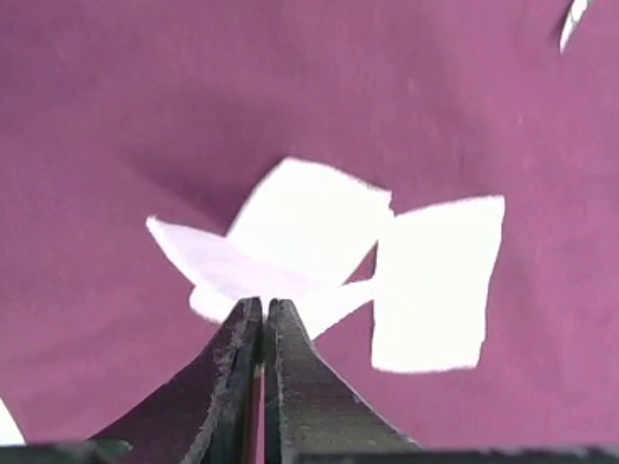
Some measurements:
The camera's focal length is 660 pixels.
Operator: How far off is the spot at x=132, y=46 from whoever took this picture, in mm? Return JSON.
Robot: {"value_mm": 179}
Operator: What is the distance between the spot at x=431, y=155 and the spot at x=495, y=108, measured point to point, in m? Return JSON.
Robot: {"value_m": 0.026}
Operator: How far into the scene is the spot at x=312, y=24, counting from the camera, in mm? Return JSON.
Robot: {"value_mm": 188}
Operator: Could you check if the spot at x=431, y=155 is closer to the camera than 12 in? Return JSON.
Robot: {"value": true}
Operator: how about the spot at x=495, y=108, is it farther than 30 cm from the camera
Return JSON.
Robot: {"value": false}
